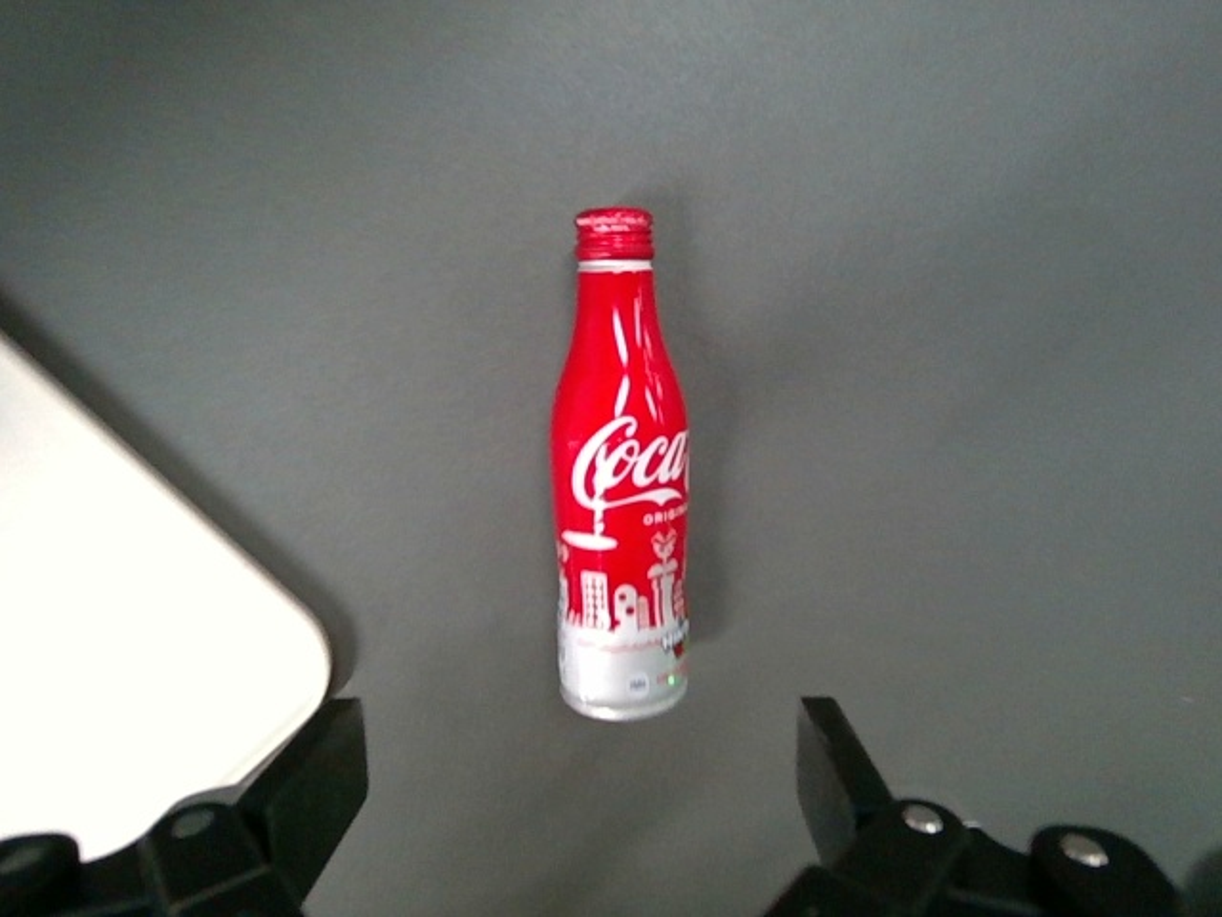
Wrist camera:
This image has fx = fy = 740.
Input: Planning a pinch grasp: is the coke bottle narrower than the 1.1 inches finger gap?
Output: no
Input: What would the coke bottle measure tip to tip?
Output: 7.3 inches
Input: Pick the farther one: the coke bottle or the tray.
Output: the tray
